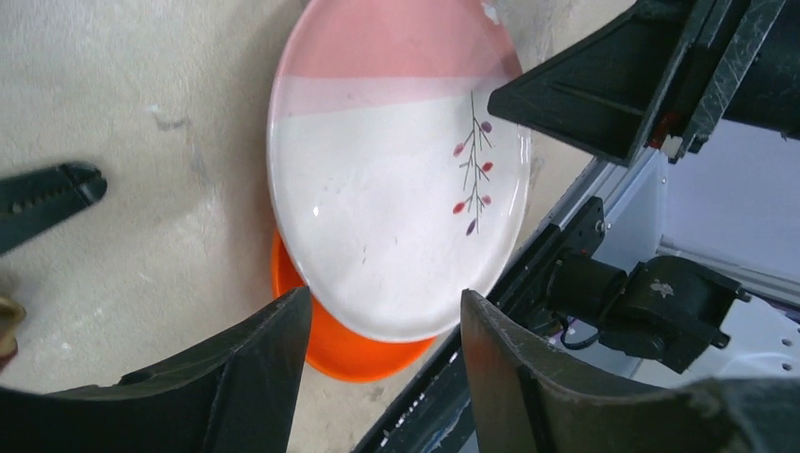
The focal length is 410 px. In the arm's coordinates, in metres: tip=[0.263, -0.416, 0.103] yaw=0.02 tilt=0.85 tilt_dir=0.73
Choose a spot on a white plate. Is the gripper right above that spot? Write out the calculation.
White plate: at (398, 202)
Where the gripper would land: (308, 250)
Error right in the picture ≈ 0.059 m
Error up in the picture ≈ 0.012 m
Picture right, in the arm's axes = (cos(yaw), sin(yaw)) = (cos(0.02), sin(0.02)) = (1.000, 0.020)
Picture up, in the arm's axes = (-sin(yaw), cos(yaw)) = (-0.020, 1.000)
Move = error right · picture right + error up · picture up = 0.059 · (1.000, 0.020) + 0.012 · (-0.020, 1.000) = (0.059, 0.013) m
New position = tip + move = (0.263, -0.416) + (0.059, 0.013) = (0.322, -0.403) m
Length of the move = √(0.059² + 0.013²) = 0.060 m
Lined up (within 0.02 m)? 0.060 ≥ 0.02, so no
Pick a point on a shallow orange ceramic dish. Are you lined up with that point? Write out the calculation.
Shallow orange ceramic dish: at (357, 359)
Where the gripper would land: (308, 250)
Error right in the picture ≈ 0.034 m
Error up in the picture ≈ -0.084 m
Picture right, in the arm's axes = (cos(yaw), sin(yaw)) = (cos(0.02), sin(0.02)) = (1.000, 0.020)
Picture up, in the arm's axes = (-sin(yaw), cos(yaw)) = (-0.020, 1.000)
Move = error right · picture right + error up · picture up = 0.034 · (1.000, 0.020) + (-0.084) · (-0.020, 1.000) = (0.036, -0.083) m
New position = tip + move = (0.263, -0.416) + (0.036, -0.083) = (0.299, -0.499) m
Length of the move = √(0.036² + (-0.083)²) = 0.090 m
Lined up (within 0.02 m)? 0.090 ≥ 0.02, so no
